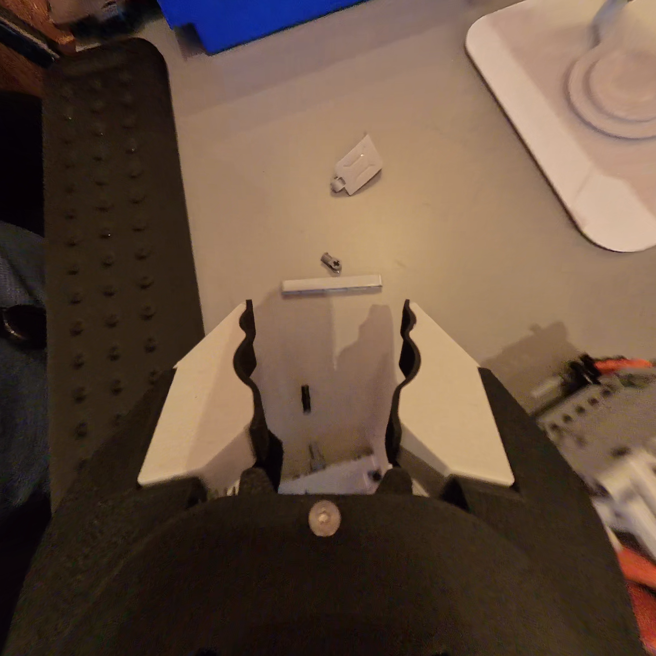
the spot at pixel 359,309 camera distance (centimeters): 19.4
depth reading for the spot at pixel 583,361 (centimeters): 16.7
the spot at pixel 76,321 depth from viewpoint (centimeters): 18.1
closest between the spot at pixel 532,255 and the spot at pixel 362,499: spot at pixel 362,499
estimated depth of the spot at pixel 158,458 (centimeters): 6.2
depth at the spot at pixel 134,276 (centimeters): 18.5
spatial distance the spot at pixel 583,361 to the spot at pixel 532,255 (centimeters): 7.7
